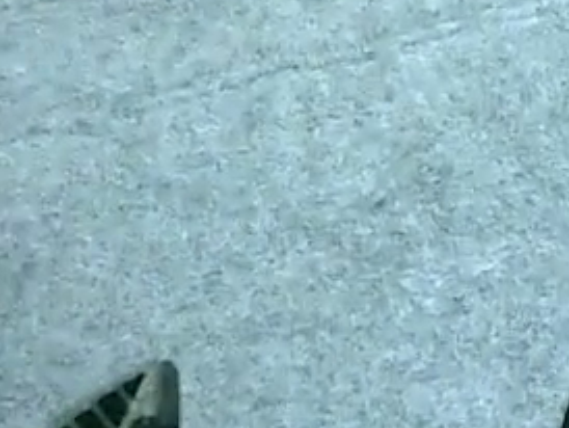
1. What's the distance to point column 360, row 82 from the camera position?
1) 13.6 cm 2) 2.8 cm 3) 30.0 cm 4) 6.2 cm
3
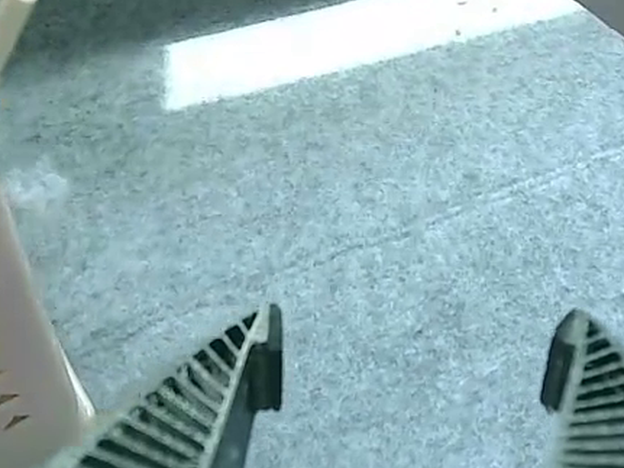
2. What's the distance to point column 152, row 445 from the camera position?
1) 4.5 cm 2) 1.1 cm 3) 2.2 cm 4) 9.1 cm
4
